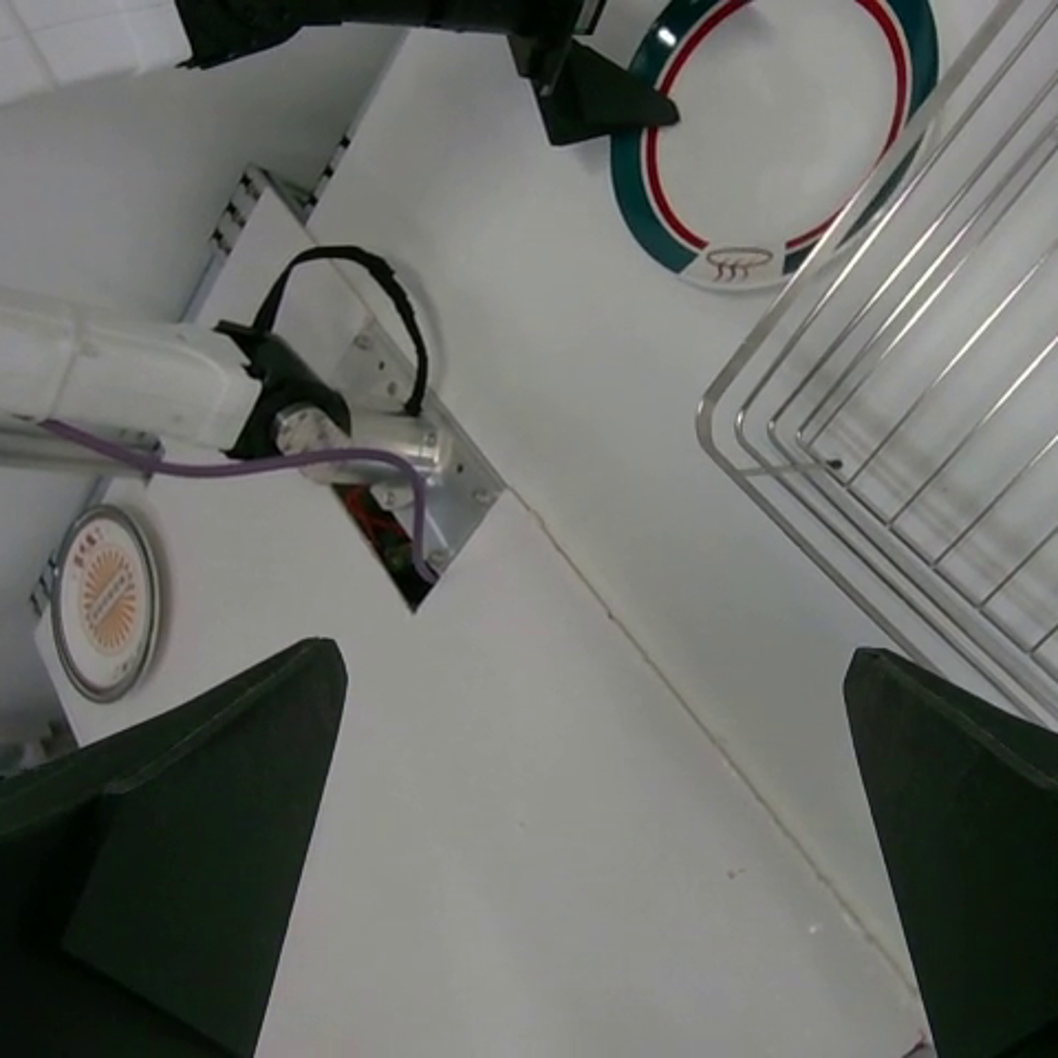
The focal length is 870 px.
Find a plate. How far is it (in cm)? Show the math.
Position in the image: (106, 607)
Endpoints: (94, 699), (118, 507)
Size in pixels = sqrt((118 - 94)^2 + (699 - 507)^2) = 193 px
True size ≈ 19.9 cm
Distance from the camera = focal length * true size / size in pixels = 870 * 19.9 / 193 = 89.7 cm
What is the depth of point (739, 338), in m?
0.512
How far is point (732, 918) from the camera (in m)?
0.501
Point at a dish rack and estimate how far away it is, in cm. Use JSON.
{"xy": [1008, 408], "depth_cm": 43.0}
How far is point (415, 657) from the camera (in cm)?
65.0
